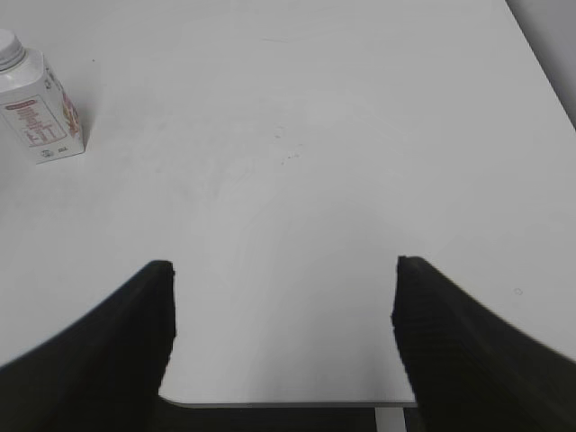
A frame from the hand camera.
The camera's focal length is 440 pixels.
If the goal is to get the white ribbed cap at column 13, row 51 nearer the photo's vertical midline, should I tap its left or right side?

Left.

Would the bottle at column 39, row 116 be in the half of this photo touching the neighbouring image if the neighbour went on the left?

Yes.

